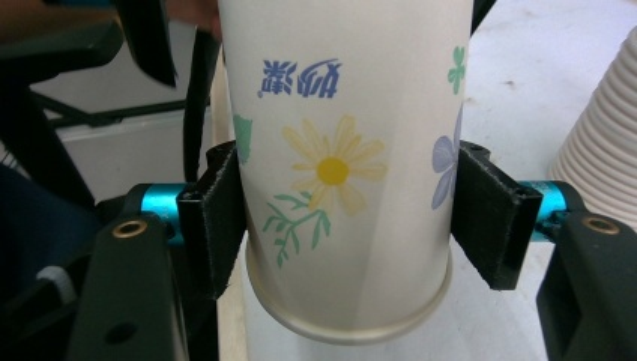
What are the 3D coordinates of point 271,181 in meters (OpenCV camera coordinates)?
(-0.011, 0.000, 0.079)

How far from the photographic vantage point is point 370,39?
0.206ft

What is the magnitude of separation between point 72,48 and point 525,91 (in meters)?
0.436

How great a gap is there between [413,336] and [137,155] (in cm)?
134.1

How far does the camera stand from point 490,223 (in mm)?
83

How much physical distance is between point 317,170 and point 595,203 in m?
0.193

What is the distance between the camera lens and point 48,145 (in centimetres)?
39.5

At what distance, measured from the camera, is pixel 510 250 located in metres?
0.078

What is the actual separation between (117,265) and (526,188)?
0.090 meters

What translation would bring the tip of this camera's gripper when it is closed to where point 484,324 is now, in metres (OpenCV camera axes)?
(0.073, 0.064, 0.047)

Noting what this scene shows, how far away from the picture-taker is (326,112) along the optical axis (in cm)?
6.8

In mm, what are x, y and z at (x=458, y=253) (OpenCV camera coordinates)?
(80, 42, 186)

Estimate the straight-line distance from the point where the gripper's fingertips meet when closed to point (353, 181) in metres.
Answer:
0.039

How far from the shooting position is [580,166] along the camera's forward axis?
0.611 feet

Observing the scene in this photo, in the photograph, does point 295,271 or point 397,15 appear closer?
point 397,15

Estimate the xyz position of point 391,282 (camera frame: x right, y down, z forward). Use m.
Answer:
(0.019, 0.026, 0.084)

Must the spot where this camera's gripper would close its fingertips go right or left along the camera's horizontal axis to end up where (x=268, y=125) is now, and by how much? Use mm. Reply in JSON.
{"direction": "left", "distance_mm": 20}

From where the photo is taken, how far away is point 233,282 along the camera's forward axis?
184mm

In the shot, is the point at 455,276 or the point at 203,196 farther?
the point at 455,276

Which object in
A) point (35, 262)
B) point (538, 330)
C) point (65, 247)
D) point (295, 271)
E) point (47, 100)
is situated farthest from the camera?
point (47, 100)

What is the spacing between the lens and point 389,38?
0.207 feet

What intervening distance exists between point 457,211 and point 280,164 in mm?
57

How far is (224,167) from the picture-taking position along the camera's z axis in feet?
0.293

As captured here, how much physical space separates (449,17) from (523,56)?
0.335 meters

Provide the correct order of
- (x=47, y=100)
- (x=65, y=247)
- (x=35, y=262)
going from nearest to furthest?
(x=35, y=262) → (x=65, y=247) → (x=47, y=100)

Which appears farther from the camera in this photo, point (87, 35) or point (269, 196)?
point (87, 35)

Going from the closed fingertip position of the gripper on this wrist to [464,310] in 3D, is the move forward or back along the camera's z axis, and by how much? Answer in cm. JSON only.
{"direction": "forward", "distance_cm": 5.2}
